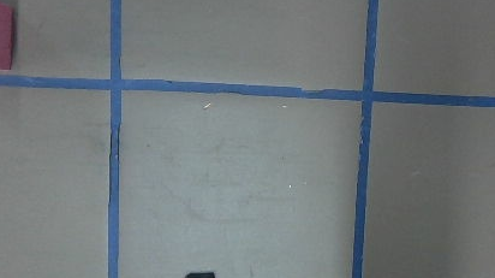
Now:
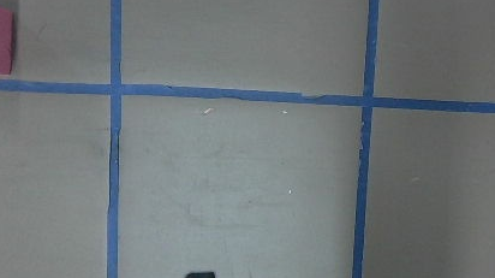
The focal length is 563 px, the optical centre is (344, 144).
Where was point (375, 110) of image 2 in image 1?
[375, 104]
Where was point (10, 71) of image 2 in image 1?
[10, 66]
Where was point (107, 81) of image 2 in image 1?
[107, 76]
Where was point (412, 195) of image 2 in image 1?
[412, 189]
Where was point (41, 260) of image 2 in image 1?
[42, 255]
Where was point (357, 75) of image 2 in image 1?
[357, 69]
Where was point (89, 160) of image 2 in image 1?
[89, 155]
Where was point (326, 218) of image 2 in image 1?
[326, 212]
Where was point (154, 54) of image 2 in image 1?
[154, 49]
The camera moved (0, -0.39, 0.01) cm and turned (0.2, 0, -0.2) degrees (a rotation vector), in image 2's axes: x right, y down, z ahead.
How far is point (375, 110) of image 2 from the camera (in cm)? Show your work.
Match in image 1: (375, 104)
Lens distortion: small
Corrected for the turn = (375, 104) rotated by (-0.2, 0, 0.2) degrees = (375, 106)
Disparity in y = 106 − 110 = -4 px, too small to triangulate
Estimated depth ≈ 54.6 cm
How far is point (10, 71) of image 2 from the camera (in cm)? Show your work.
Match in image 1: (10, 66)
Lens distortion: small
Corrected for the turn = (10, 66) rotated by (-0.2, 0, 0.2) degrees = (10, 67)
Disparity in y = 67 − 71 = -4 px, too small to triangulate
Estimated depth ≈ 52.9 cm
